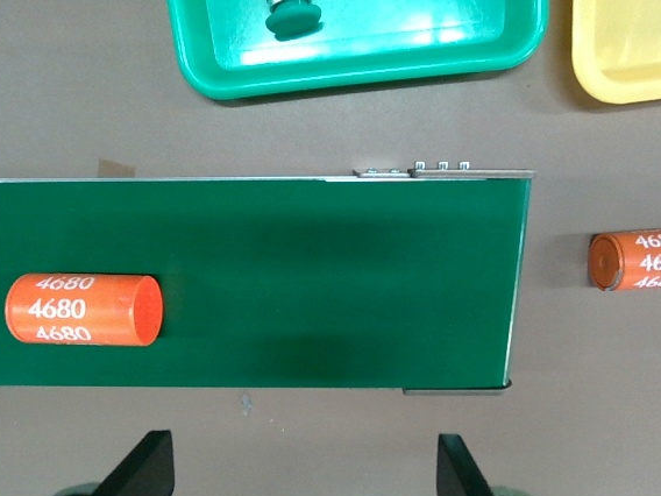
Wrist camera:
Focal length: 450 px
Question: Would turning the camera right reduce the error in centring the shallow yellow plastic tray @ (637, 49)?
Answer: yes

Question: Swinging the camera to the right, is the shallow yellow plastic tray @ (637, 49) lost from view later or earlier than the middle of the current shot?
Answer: later

